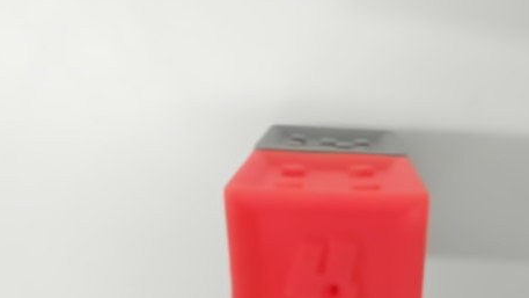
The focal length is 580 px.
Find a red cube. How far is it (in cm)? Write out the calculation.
Position in the image: (328, 204)
Edges: (229, 246), (424, 252)
Size in pixels = √((424 − 229)² + (252 − 246)²) = 195 px
Real size ≈ 5.3 cm
Depth = focal length × real size ÷ size in pixels = 580 × 5.3 ÷ 195 = 15.8 cm
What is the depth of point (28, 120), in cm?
25.0
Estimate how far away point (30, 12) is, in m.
0.238
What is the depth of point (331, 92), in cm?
24.6
